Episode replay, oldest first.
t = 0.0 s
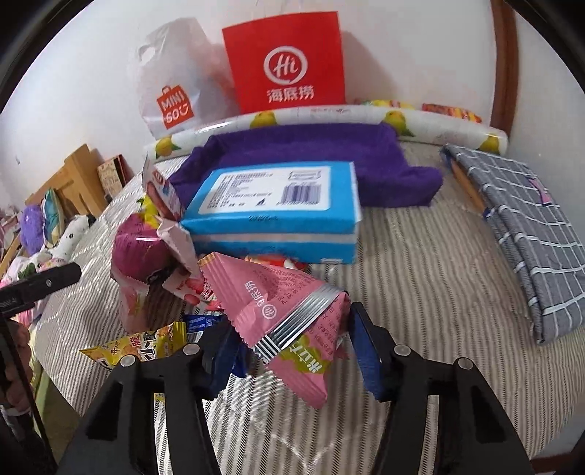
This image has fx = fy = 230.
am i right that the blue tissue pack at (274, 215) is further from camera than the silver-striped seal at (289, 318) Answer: Yes
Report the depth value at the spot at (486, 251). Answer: Approximately 18.8 centimeters
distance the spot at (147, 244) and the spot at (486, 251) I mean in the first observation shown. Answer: Approximately 34.1 centimeters
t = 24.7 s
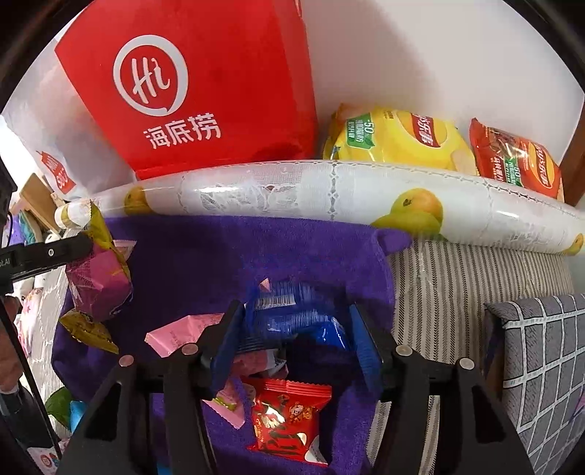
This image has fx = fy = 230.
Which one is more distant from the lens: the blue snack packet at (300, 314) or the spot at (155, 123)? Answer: The spot at (155, 123)
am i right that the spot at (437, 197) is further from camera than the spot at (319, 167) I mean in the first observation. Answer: Yes
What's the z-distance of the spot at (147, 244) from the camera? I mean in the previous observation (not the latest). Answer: Approximately 16.2 centimeters
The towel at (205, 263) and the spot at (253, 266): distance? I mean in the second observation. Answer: Approximately 4.8 centimeters
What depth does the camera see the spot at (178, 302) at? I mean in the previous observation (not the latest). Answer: Approximately 19.1 centimeters
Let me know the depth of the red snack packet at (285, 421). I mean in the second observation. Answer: Approximately 10.0 centimeters
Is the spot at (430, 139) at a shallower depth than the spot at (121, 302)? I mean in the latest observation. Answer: No
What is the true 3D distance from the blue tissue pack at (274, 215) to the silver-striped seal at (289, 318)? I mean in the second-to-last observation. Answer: Approximately 9.8 centimeters
